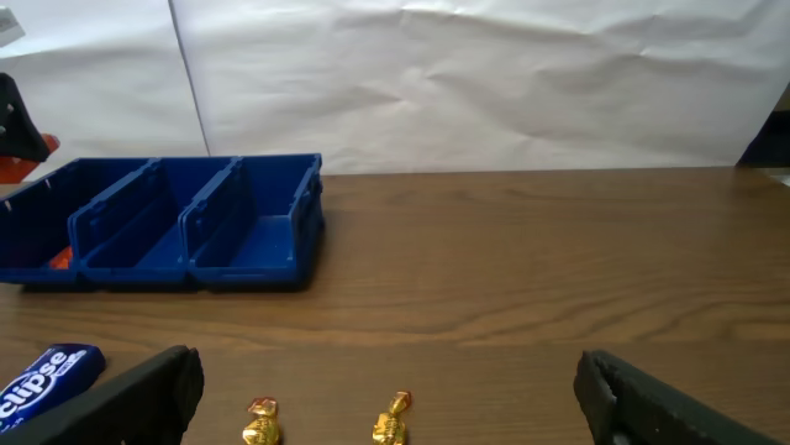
Question: Still short of the blue wrapper seen at (67, 368) after the jaws advance 2 in straight ahead?
Options: Yes | No
Answer: Yes

Question: Give the horizontal offset in the image from the fingertips to the blue wrapper seen at (67, 368).
Options: left 9.0 in | right 9.0 in
Answer: left 9.0 in

Question: I'd like to know the vertical offset, gripper frame, from my fingers' line to the blue wrapper seen at (67, 368).
Options: down 5.7 in | up 5.7 in
Answer: down 5.7 in

